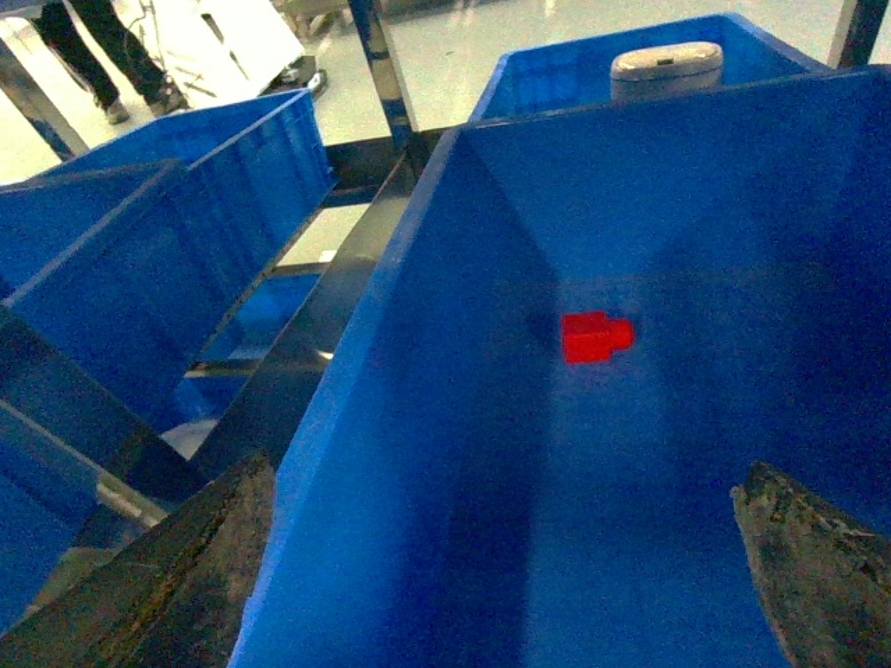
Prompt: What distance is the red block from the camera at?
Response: Seen from the camera, the red block lies at a depth of 45.9 cm.

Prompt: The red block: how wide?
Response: The red block measures 4.4 cm across.

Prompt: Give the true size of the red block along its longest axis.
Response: The overall length of the red block works out to 6.2 cm.

